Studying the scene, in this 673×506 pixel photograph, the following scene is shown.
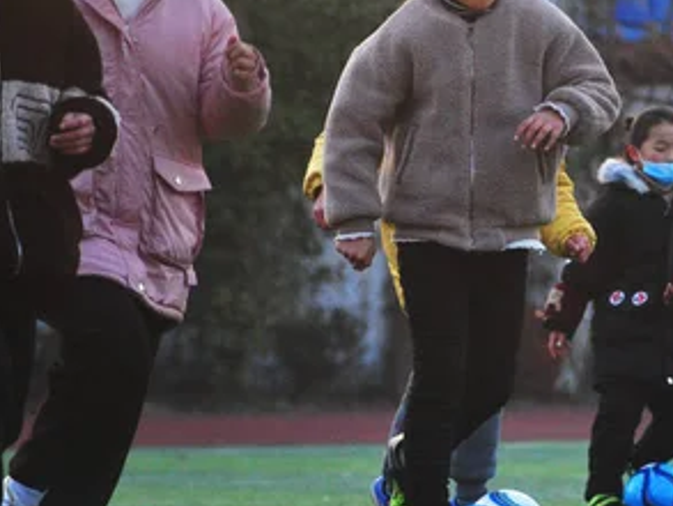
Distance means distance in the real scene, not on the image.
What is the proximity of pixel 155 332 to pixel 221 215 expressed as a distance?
37623mm

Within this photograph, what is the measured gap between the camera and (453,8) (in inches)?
607

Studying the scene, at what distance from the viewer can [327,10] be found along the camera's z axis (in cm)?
5121

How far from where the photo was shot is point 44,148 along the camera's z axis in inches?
513

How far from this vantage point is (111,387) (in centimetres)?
1358

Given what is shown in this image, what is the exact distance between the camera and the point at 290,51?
51504 millimetres

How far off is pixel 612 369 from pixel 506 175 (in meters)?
6.64

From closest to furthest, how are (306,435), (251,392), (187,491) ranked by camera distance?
(187,491) → (306,435) → (251,392)

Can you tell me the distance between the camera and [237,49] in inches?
552

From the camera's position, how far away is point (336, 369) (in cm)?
5540

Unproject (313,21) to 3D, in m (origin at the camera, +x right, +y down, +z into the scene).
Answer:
(-0.24, -2.37, 51.43)

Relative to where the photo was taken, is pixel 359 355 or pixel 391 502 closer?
pixel 391 502

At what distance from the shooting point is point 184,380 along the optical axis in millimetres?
53722

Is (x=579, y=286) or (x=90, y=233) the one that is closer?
(x=90, y=233)

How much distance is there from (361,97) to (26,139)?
8.06ft

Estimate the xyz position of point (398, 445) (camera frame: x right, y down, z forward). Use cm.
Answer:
(20, 61, 1599)

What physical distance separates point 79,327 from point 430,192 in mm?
2034

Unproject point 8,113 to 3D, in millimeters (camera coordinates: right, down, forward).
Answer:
(-840, -355, 12849)

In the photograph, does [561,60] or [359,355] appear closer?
[561,60]

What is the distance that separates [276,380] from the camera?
5501 cm

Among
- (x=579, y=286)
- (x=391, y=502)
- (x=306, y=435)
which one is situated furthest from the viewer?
(x=306, y=435)

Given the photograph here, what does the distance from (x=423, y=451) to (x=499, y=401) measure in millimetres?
840

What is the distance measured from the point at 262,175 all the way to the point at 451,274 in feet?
120
